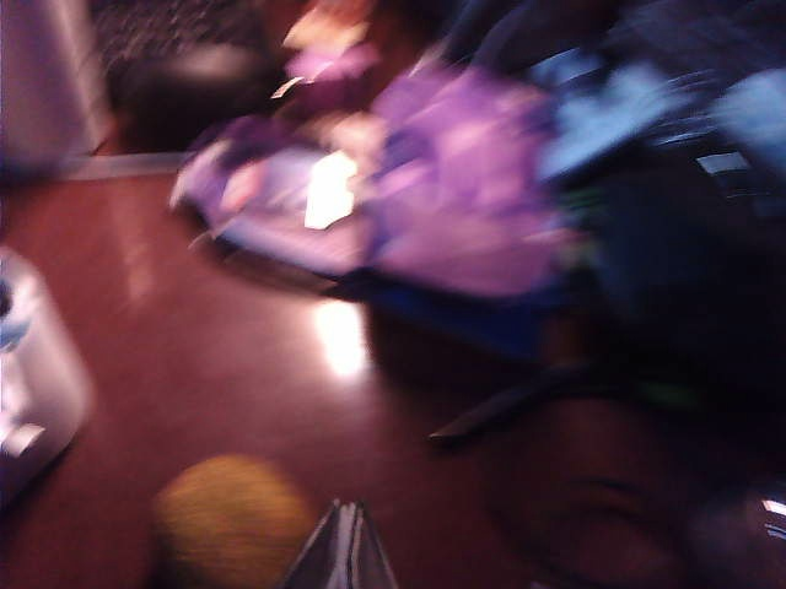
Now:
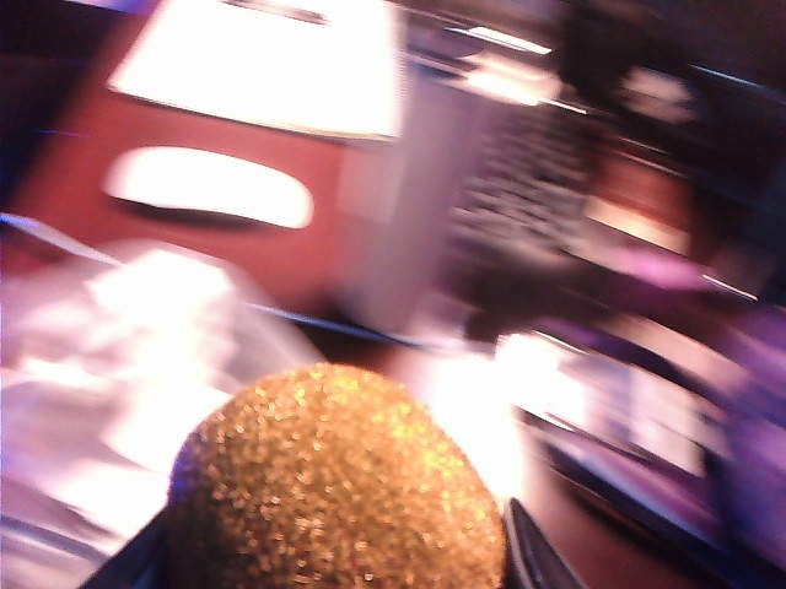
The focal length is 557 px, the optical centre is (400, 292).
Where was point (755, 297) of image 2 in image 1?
hidden
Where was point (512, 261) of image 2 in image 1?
[177, 67]
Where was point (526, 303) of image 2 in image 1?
[206, 110]
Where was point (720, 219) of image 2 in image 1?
[442, 23]
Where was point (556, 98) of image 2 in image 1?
out of view
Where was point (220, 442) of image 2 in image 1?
moved
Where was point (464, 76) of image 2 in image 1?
out of view
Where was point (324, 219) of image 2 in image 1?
out of view
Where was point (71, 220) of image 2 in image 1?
out of view
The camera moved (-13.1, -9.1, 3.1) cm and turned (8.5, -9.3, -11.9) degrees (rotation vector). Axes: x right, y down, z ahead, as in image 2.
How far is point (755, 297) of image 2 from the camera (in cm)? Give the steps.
In image 1: hidden, so can't triangulate
Depth by eye ≈ 48.0 cm
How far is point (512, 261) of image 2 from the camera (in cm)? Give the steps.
In image 1: (177, 67)
Lens distortion: small
Corrected for the turn = (177, 67) rotated by (-8.5, 9.3, 11.9) degrees = (322, 137)
Shift in x = 322 - 512 = -190 px
Pixels from centre = 322 - 400 = -78 px
Depth = (focal length × move right - pixels from centre × move ahead) / shift = (557 × (-13.1) - (-78) × 3.1) / (-190) = (-7296.7 - (-241.8)) / (-190) = -7054.9 / (-190) = 37.1 cm
